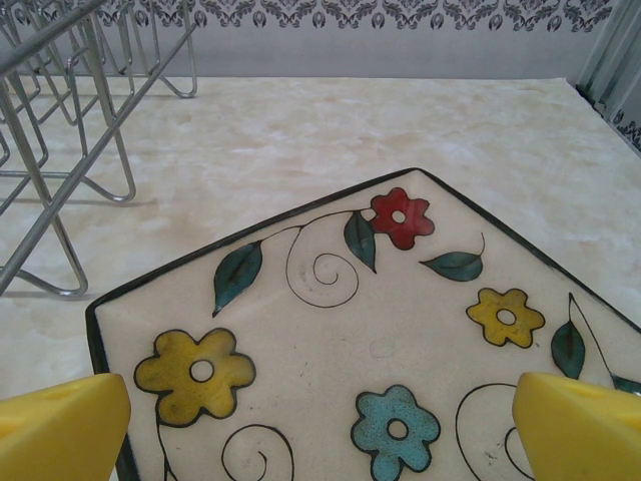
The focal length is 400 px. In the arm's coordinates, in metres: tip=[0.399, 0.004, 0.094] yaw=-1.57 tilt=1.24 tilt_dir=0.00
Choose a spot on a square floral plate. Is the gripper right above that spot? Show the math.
Square floral plate: at (381, 331)
Spot straight below the gripper: (323, 480)
Error right in the picture: about 0.028 m
Error up in the picture: about 0.063 m
Picture right, in the arm's axes = (cos(yaw), sin(yaw)) = (cos(-1.57), sin(-1.57)) = (0.001, -1.000)
Picture up, in the arm's axes = (-sin(yaw), cos(yaw)) = (1.000, 0.001)
Move = error right * picture right + error up * picture up = 0.028 * (0.001, -1.000) + 0.063 * (1.000, 0.001) = (0.063, -0.028) m
New position = tip + move = (0.399, 0.004) + (0.063, -0.028) = (0.462, -0.024) m
Length of the move = sqrt(0.063^2 + (-0.028)^2) = 0.069 m
Lined up (within 0.02 m)? 0.069 >= 0.02, so no
